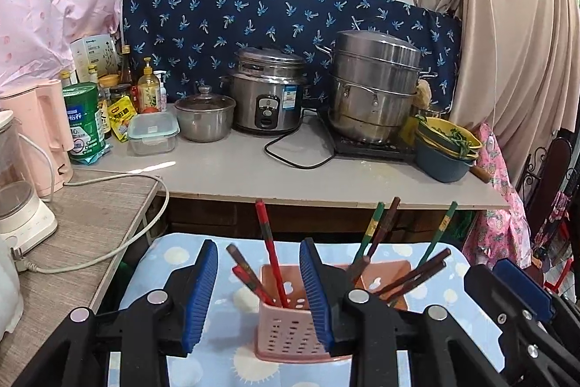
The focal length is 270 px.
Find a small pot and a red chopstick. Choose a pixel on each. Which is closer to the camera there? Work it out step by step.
Small pot: pixel (204, 114), depth: about 74.5 cm
Red chopstick: pixel (262, 215), depth: about 25.9 cm
Depths: 25.9 < 74.5
Closer to the camera: red chopstick
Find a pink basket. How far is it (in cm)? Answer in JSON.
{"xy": [287, 338], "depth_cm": 27.0}
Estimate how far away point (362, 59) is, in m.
0.644
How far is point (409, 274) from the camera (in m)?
0.221
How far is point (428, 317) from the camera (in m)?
0.062
